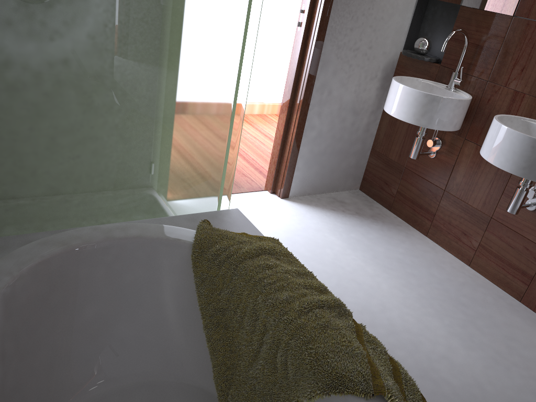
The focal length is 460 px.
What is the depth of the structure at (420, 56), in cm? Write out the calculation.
Opposite edges: (401, 51), (440, 61)
Actual size: about 23.4 cm
Apparent size = sqrt((440 - 401)^2 + (61 - 51)^2) = 40 px
Depth = focal length * actual size / apparent size = 460 * 23.4 / 40 = 269.1 cm
